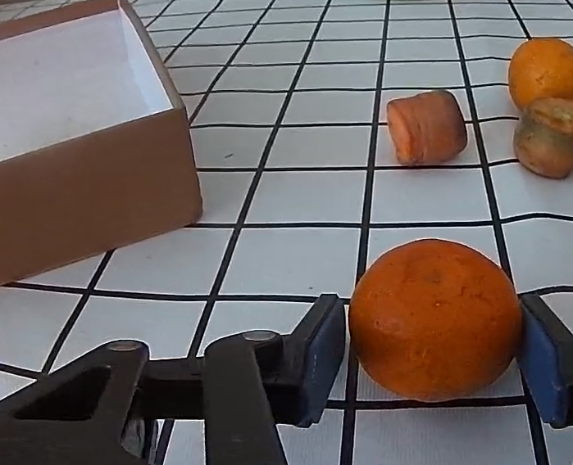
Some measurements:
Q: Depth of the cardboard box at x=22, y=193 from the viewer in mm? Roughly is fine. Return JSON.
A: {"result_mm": 198}
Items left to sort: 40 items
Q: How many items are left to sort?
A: 40 items
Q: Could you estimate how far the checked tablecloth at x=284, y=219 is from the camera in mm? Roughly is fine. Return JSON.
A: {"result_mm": 228}
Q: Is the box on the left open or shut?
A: The box is open at the top.
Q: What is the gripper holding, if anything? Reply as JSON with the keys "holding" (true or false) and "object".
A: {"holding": true, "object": "orange round fruit"}
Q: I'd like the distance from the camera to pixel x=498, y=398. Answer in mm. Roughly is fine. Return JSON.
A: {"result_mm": 148}
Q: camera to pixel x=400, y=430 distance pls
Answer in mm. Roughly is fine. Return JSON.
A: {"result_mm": 147}
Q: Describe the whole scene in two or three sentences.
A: A dark gripper holds an orange, round fruit above a white surface with a grid of black lines. A brown box with a white interior sits on the left. Towards the right are a stubby orange chunk that looks like a piece of carrot, another orange fruit and a rounded brownish-green object.
